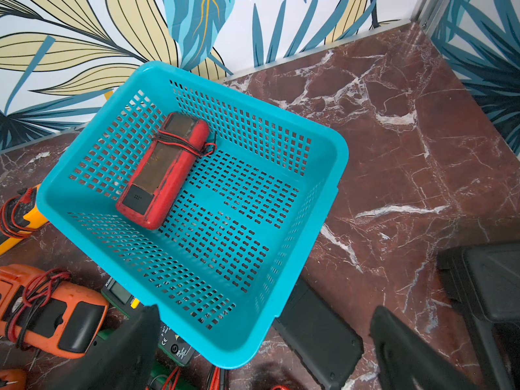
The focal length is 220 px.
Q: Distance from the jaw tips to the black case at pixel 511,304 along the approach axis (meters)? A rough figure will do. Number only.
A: 0.09
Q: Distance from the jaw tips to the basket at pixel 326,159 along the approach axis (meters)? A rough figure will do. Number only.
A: 0.21
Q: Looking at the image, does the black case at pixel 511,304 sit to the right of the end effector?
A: Yes.
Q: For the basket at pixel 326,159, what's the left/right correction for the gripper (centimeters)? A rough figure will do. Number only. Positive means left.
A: -8
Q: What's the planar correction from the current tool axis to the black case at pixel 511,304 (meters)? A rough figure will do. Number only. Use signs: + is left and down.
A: (-0.25, 0.10)
